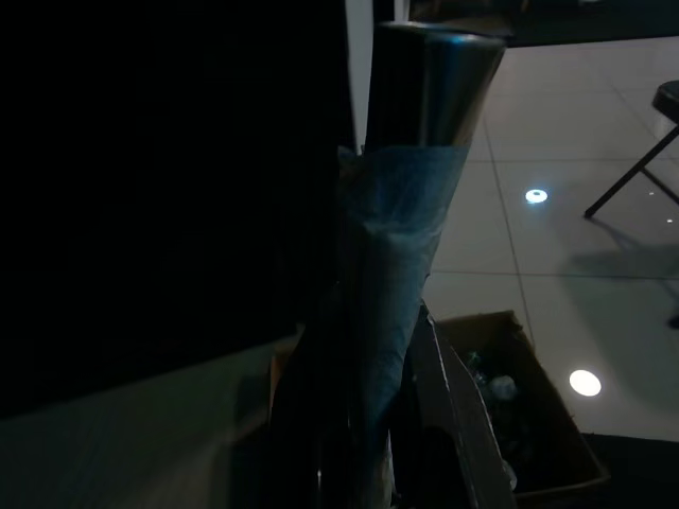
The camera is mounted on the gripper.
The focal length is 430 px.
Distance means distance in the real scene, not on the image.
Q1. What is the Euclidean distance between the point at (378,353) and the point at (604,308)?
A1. about 107.2 cm

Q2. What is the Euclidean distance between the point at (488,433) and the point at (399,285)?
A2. about 3.1 cm

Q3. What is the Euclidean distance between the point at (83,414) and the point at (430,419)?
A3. about 102.8 cm

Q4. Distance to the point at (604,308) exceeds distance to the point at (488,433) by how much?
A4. about 88.3 cm

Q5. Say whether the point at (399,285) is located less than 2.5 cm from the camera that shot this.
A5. no

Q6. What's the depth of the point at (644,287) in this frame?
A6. about 97.9 cm

